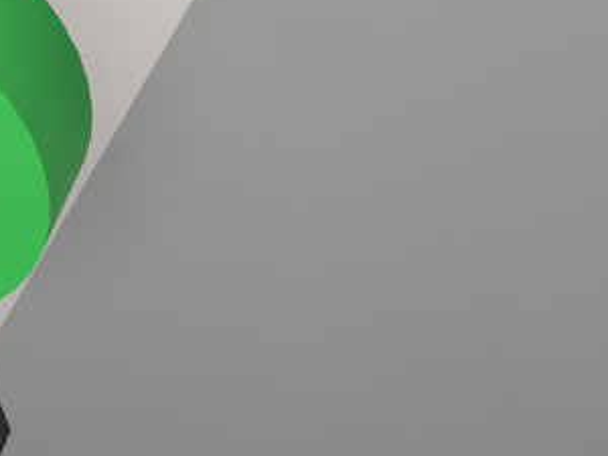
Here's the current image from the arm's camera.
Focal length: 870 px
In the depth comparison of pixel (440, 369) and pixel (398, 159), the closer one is pixel (398, 159).
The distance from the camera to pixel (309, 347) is 13.3 in.
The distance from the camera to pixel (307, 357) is 13.4 in.
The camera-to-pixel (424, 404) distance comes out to 13.9 in.
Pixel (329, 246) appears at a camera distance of 12.1 in.
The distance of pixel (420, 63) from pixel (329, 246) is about 2.9 in.
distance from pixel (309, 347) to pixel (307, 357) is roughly 0.2 in
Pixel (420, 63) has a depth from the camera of 10.4 in.
